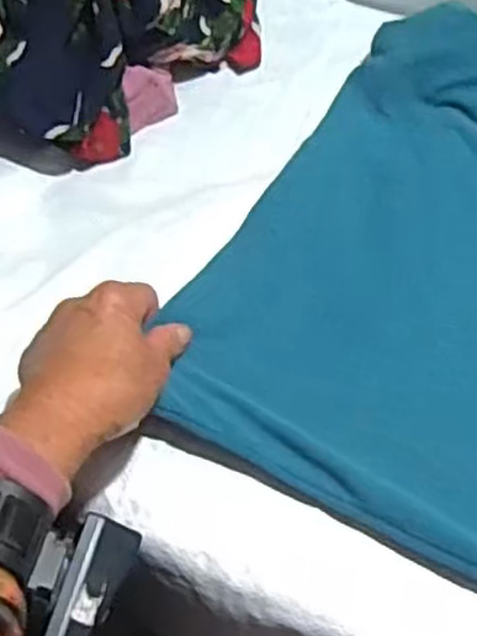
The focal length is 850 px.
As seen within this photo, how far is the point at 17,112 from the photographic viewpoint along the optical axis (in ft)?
1.944

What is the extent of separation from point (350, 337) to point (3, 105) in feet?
0.952

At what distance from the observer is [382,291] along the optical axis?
558mm

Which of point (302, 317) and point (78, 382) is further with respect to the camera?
point (302, 317)

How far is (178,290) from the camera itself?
21.10 inches

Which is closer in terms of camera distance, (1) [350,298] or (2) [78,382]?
(2) [78,382]

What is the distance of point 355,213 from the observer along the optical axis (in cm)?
59.0

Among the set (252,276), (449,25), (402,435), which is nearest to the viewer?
(402,435)

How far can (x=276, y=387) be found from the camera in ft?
1.658

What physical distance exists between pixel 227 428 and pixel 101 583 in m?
0.125

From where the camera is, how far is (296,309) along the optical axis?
21.25 inches

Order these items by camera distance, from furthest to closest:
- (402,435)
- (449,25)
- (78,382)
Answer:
(449,25) > (402,435) > (78,382)

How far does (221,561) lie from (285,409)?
0.093 meters

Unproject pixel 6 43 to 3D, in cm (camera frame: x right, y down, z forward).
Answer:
(-16.2, -19.3, 59.9)

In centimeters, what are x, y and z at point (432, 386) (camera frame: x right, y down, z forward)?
(11.9, 4.2, 51.9)

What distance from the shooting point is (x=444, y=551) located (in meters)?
0.463

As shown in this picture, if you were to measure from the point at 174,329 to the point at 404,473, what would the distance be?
157mm

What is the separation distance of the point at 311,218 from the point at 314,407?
146 millimetres

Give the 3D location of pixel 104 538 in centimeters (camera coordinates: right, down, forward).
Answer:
(-6.3, 10.3, 40.2)

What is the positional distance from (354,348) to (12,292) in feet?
0.726

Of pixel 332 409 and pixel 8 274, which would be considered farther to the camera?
pixel 8 274

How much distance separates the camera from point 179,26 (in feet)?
2.066

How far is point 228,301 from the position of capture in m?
0.534
